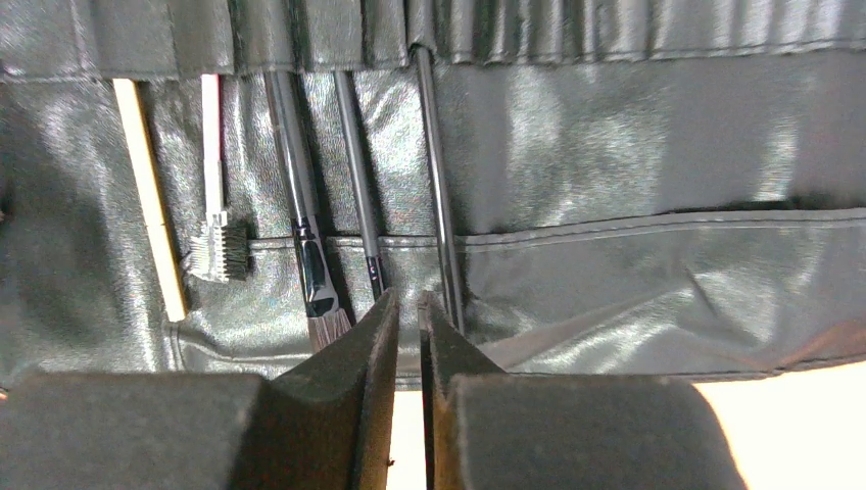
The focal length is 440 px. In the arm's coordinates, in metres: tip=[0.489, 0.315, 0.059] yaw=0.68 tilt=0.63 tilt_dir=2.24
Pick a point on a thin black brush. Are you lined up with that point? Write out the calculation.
Thin black brush: at (329, 324)
Going straight down, the gripper lands at: (414, 271)
Offset right in the picture ≈ -0.035 m
Offset up in the picture ≈ -0.021 m
Picture right, in the arm's axes = (cos(yaw), sin(yaw)) = (cos(0.68), sin(0.68)) = (0.778, 0.629)
Picture up, in the arm's axes = (-sin(yaw), cos(yaw)) = (-0.629, 0.778)
Move = offset right · picture right + offset up · picture up = -0.035 · (0.778, 0.629) + (-0.021) · (-0.629, 0.778) = (-0.014, -0.038) m
New position = tip + move = (0.489, 0.315) + (-0.014, -0.038) = (0.475, 0.277) m
Length of the move = √((-0.014)² + (-0.038)²) = 0.040 m
Lined up (within 0.02 m)? 0.040 ≥ 0.02, so no
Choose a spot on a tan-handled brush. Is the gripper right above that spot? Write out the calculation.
Tan-handled brush: at (125, 86)
Going straight down, the gripper lands at: (414, 271)
Offset right in the picture ≈ -0.105 m
Offset up in the picture ≈ 0.072 m
Picture right, in the arm's axes = (cos(yaw), sin(yaw)) = (cos(0.68), sin(0.68)) = (0.778, 0.629)
Picture up, in the arm's axes = (-sin(yaw), cos(yaw)) = (-0.629, 0.778)
Move = offset right · picture right + offset up · picture up = -0.105 · (0.778, 0.629) + 0.072 · (-0.629, 0.778) = (-0.127, -0.010) m
New position = tip + move = (0.489, 0.315) + (-0.127, -0.010) = (0.362, 0.305) m
Length of the move = √((-0.127)² + (-0.010)²) = 0.127 m
Lined up (within 0.02 m)? 0.127 ≥ 0.02, so no
